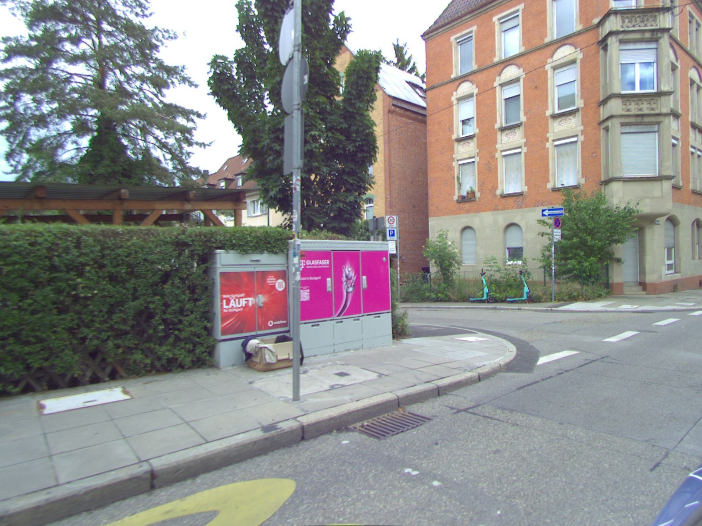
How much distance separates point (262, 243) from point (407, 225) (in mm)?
22238

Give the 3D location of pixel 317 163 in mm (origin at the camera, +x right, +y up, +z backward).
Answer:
(-663, 1931, -8734)

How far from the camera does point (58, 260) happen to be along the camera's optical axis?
507 centimetres

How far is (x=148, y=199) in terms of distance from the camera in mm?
6518

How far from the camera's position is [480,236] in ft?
73.0

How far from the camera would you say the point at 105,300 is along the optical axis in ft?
17.6

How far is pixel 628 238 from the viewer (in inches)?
713

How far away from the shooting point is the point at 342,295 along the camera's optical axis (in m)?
7.01

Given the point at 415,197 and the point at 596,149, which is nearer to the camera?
the point at 596,149

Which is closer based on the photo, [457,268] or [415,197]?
[457,268]

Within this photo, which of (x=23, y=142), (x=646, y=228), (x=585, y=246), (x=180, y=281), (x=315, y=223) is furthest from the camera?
(x=23, y=142)

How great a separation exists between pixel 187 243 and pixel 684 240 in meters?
22.3

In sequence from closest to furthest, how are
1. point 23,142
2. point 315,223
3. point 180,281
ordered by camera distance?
point 180,281, point 315,223, point 23,142

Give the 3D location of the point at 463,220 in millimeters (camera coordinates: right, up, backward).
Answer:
(5964, 2149, -22961)

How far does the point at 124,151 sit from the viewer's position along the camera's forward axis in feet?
79.3

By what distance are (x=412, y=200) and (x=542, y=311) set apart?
15824 mm

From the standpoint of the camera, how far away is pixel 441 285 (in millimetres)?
19878

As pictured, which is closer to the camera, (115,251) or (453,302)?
(115,251)

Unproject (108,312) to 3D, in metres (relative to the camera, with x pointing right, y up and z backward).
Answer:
(-2.90, -0.57, -5.24)

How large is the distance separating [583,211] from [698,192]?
971cm

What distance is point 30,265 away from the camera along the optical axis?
457 centimetres

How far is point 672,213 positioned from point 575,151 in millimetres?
5308

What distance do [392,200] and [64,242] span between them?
23.0 m
